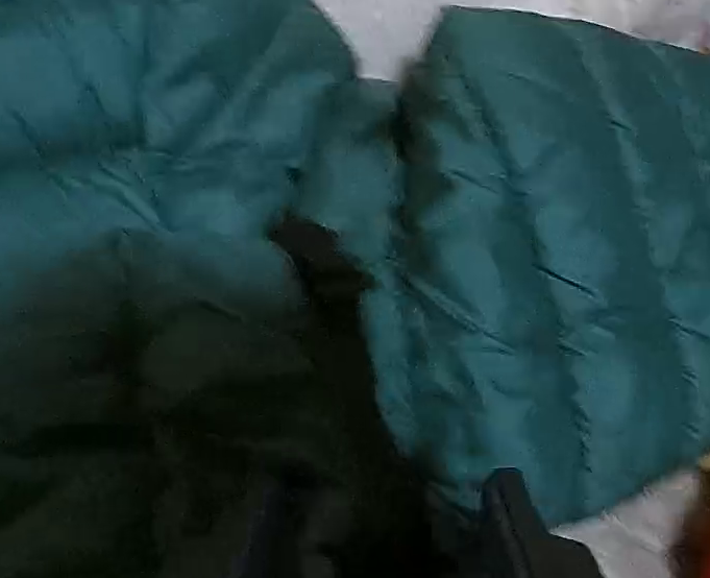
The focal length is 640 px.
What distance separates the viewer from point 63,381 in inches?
5.18

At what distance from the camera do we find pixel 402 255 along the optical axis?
0.173 m

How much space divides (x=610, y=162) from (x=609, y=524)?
4.64 inches

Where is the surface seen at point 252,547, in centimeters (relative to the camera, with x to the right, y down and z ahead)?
(-1.6, 4.0, 9.3)

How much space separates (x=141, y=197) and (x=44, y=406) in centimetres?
6.5

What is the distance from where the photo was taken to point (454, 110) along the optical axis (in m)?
0.187

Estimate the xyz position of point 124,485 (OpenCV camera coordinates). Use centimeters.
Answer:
(-4.8, 4.0, 12.2)

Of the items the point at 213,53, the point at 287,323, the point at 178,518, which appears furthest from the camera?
the point at 213,53

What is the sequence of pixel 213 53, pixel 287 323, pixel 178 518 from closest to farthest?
pixel 178 518
pixel 287 323
pixel 213 53

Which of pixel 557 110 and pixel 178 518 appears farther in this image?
pixel 557 110

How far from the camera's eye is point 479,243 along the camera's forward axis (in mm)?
169

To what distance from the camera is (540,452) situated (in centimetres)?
16.1

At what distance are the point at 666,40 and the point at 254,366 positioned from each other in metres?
0.261

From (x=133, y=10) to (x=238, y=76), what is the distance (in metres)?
0.037

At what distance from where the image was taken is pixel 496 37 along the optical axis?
0.636ft

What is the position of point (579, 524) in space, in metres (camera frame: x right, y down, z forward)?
(0.071, 0.074, 0.185)

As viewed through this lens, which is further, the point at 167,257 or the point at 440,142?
the point at 440,142

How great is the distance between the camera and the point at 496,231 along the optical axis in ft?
0.558

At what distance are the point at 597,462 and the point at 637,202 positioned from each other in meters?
0.083

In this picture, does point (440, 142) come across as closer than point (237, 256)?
No

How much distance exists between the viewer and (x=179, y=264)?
156 millimetres

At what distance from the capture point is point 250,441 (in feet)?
0.413

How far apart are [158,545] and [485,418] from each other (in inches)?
3.42
